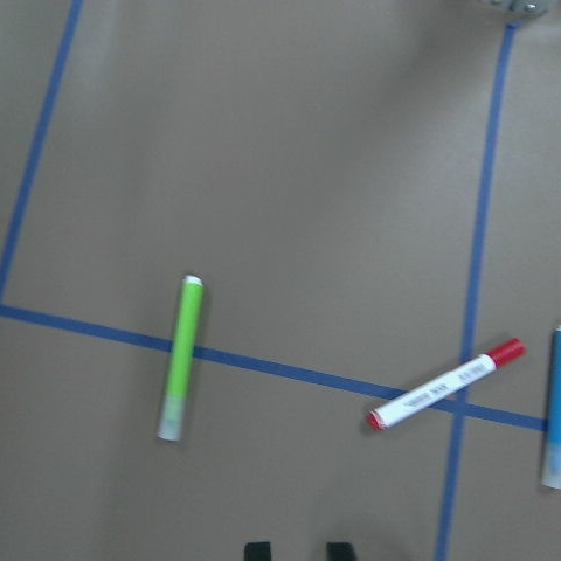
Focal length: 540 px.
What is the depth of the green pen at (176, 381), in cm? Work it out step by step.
True size ≈ 13.4 cm
Edges: (168, 440), (193, 276)
Size in the image = sqrt((193 - 168)^2 + (440 - 276)^2) = 166 px
Depth = focal length * true size / size in the image = 540 * 13.4 / 166 = 43.6 cm
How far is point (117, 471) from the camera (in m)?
0.434
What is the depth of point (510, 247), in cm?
47.3
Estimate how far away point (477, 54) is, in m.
0.503
